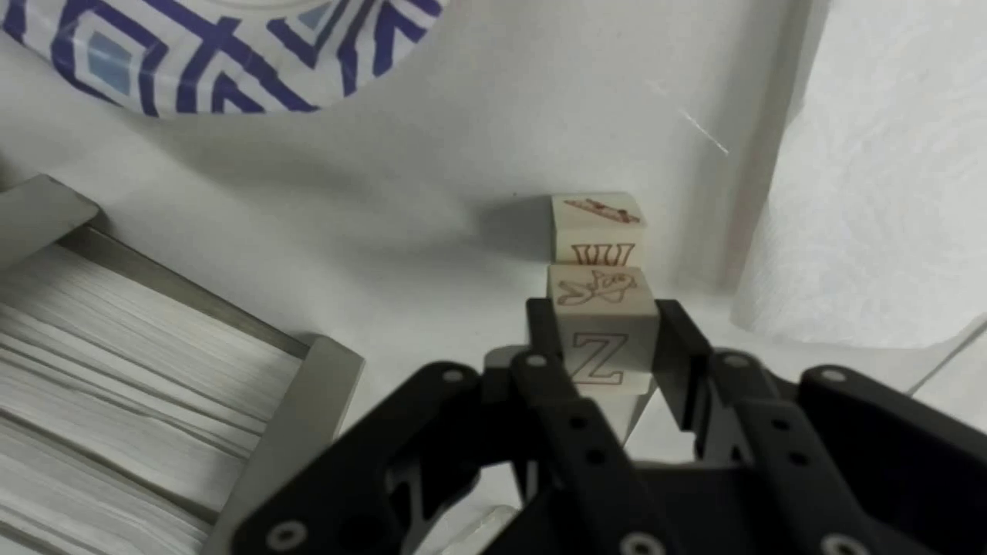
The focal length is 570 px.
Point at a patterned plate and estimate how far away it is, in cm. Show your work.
Pixel: (215, 70)
Opposite edges: (45, 58), (403, 58)
Apparent size = 403 − 45 = 358 px
Real size ≈ 9.5 cm
Distance from the camera = focal length × real size ÷ apparent size = 570 × 9.5 ÷ 358 = 15.1 cm
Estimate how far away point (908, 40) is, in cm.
17.0
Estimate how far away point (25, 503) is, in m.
0.137
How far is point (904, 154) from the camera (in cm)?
18.4
